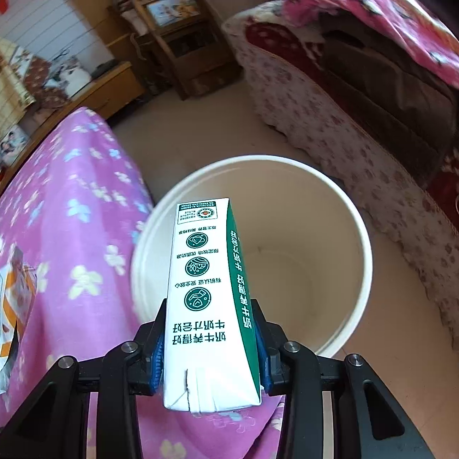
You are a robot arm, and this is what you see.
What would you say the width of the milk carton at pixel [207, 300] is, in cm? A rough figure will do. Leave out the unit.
4

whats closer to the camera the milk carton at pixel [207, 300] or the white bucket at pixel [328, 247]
milk carton

